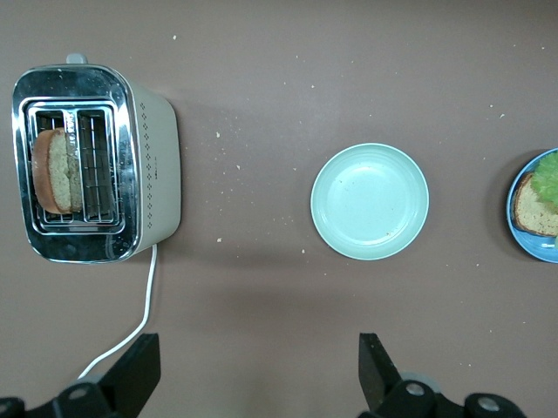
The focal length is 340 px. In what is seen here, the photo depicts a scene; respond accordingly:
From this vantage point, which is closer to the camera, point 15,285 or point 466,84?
point 466,84

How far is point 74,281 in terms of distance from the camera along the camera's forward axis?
24.48 inches

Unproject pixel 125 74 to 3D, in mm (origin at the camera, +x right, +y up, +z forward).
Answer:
(-266, 236, 572)

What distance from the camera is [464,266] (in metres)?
0.596

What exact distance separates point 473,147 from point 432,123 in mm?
82

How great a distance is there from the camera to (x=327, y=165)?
561 mm

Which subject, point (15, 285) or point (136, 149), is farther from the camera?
point (15, 285)

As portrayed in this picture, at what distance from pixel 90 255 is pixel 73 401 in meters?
0.377

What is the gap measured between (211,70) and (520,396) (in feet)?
2.662

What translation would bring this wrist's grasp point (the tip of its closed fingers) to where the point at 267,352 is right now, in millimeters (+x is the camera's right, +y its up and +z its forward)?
(-17, -198, 463)

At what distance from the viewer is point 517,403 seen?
2.050ft

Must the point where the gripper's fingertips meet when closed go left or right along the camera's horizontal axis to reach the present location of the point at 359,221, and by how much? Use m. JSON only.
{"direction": "right", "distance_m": 0.145}

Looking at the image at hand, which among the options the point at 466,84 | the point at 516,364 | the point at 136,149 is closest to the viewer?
the point at 136,149

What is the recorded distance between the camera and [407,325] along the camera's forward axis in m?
0.613

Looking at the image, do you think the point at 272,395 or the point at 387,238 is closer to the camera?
the point at 387,238

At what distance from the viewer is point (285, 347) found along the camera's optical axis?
62.5 cm

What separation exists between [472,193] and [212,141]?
458 millimetres

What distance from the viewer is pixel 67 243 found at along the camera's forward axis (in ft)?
1.398

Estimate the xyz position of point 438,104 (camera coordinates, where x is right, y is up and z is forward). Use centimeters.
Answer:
(26.2, 18.1, 56.4)

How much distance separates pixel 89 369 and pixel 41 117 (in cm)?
48.1

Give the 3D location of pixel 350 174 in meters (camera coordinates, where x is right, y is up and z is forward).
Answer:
(0.117, 0.065, 0.575)

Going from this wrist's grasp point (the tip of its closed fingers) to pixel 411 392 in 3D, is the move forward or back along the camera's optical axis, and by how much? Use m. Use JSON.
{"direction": "back", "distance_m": 0.062}

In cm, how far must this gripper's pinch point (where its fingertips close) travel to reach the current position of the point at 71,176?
37.2

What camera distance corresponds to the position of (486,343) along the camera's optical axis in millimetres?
613

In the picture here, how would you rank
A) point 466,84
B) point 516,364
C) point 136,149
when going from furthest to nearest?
point 516,364, point 466,84, point 136,149

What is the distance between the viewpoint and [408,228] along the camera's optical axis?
0.577 metres

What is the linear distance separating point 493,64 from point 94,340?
2.823 feet
